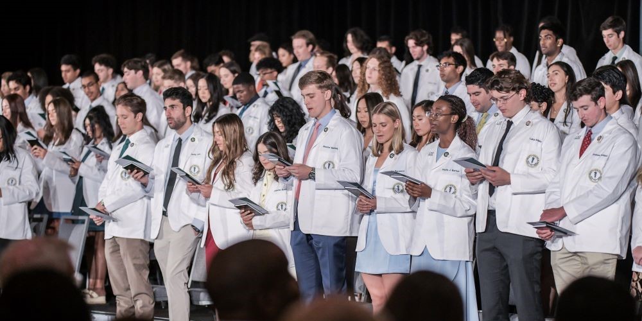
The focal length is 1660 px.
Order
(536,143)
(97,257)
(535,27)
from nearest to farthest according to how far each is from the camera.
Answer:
1. (536,143)
2. (97,257)
3. (535,27)

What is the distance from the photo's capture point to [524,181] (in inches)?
389

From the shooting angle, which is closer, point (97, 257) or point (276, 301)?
point (276, 301)

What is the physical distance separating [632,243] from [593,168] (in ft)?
1.63

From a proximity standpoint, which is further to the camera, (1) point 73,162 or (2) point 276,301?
(1) point 73,162

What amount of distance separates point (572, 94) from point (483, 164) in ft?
2.24

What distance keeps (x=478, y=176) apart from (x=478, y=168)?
0.23 ft

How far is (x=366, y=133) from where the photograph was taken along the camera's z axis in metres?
13.4

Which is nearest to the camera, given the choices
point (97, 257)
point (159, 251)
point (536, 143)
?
point (536, 143)

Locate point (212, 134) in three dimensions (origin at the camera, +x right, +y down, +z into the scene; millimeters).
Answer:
(-863, -206, 13180)

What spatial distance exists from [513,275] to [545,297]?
1.90 metres

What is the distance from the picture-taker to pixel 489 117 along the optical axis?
41.2 ft

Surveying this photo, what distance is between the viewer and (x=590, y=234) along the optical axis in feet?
31.0

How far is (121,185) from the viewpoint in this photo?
12773 millimetres

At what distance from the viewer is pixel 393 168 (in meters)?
11.0

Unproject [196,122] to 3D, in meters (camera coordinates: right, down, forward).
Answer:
(-1.17, -0.36, 15.64)

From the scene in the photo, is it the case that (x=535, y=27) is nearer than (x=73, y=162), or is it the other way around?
(x=73, y=162)

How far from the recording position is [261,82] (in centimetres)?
1734

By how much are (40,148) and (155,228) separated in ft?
7.81

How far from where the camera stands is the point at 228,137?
39.6 feet

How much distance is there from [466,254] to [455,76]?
171 inches

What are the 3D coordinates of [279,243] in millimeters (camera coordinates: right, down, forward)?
(-299, 600, 11984)

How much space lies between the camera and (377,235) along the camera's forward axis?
1098 cm
